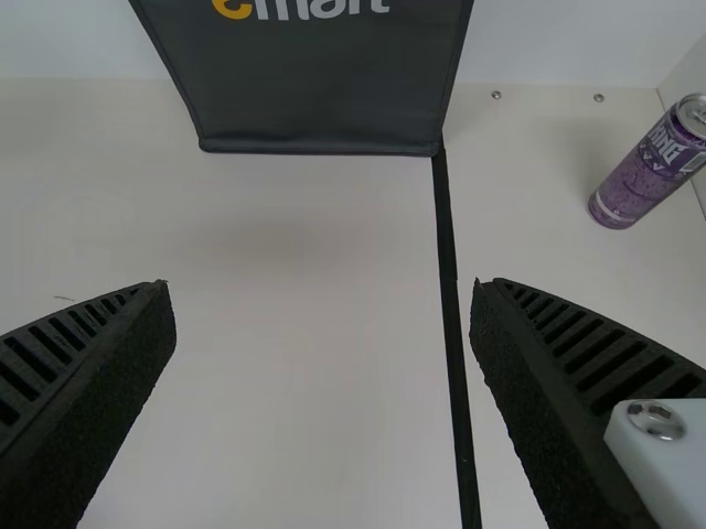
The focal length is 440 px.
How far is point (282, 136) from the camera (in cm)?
52.6
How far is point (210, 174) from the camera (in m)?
0.525
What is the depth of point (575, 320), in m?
0.091
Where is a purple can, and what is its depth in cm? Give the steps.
Location: (651, 165)
Opposite edges: (637, 145), (681, 185)
Size in pixels = √((681 - 637)² + (185 - 145)²) = 59 px
Actual size ≈ 5.6 cm
Distance from the camera = focal length × actual size / size in pixels = 440 × 5.6 / 59 = 41.8 cm
